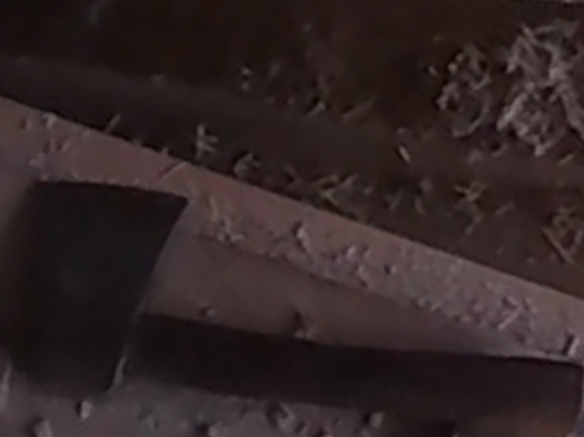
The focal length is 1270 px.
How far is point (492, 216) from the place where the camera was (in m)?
0.916

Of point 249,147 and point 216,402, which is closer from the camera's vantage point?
point 216,402

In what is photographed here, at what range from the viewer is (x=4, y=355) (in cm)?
65.3

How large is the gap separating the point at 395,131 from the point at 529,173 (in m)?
0.107

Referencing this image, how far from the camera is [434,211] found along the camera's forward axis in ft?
3.068

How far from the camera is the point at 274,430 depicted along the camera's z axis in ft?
2.142

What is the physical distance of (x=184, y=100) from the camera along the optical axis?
1.036 metres

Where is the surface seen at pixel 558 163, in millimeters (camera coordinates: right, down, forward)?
(186, -39, 904)

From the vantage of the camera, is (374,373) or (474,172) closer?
(374,373)

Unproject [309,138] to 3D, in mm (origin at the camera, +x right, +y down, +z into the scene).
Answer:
(13, -62, 987)

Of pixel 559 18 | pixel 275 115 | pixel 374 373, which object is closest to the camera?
pixel 374 373

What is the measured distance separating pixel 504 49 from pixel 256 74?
0.683 feet

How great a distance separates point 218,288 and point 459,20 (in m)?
0.376

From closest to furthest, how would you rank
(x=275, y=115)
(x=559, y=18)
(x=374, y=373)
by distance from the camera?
1. (x=374, y=373)
2. (x=559, y=18)
3. (x=275, y=115)

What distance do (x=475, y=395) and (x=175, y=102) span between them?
1.576ft

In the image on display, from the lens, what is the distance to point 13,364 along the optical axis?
652 millimetres

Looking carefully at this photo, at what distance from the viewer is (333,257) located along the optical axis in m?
0.752

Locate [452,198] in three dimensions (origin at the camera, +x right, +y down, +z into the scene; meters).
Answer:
(0.116, -0.014, 0.930)

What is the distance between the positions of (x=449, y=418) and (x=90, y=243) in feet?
0.674

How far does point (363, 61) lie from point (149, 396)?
40.7cm

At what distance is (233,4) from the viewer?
1.040 meters

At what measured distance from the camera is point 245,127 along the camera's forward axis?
101.4cm

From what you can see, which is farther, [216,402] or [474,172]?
[474,172]
